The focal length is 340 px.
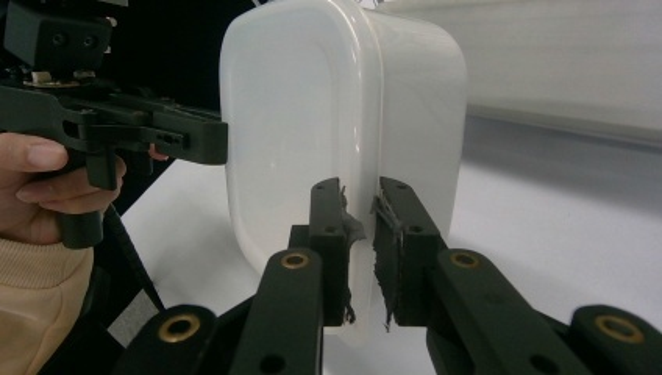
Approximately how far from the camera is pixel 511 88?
0.827 ft

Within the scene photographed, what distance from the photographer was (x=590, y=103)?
212 mm

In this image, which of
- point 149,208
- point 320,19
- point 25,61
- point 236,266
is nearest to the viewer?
point 320,19

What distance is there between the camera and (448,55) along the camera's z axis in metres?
0.142

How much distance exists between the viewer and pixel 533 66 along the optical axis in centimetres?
25.3

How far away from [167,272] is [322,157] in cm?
30.6

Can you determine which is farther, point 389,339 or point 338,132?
point 389,339

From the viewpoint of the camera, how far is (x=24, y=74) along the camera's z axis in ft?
0.647

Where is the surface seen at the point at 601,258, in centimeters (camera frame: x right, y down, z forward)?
(14.3, 3.7, 17.6)

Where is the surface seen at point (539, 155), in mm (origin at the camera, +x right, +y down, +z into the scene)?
(140, -22, 225)

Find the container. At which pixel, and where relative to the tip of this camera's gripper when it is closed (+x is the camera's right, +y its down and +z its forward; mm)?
[298, 117], offset (-22, -39, 35)

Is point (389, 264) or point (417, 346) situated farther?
point (417, 346)

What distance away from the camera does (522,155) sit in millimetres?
232

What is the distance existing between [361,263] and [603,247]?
0.499ft

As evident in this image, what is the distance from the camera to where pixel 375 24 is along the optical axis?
0.108m

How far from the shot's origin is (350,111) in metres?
0.105

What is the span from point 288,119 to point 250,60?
1.64 inches

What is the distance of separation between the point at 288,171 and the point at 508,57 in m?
0.219
